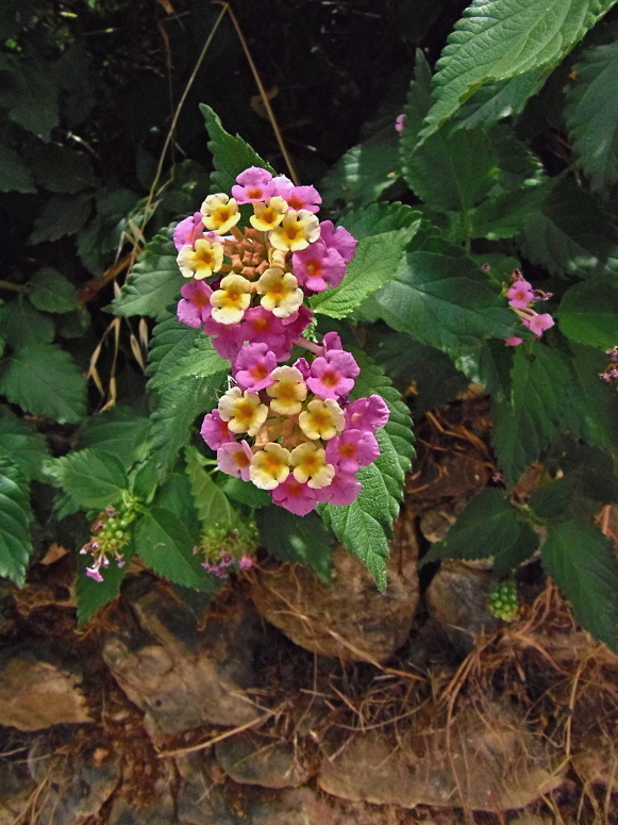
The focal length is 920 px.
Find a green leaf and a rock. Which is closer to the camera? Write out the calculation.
Green leaf: pixel (377, 478), depth ≈ 18.1 cm
Rock: pixel (446, 764), depth ≈ 29.7 cm
Compare the depths: 18.1 < 29.7
Answer: green leaf
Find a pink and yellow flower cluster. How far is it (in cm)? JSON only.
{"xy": [259, 262], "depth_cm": 17.3}
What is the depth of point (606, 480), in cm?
25.8
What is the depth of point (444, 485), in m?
0.295
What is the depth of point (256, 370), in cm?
16.6
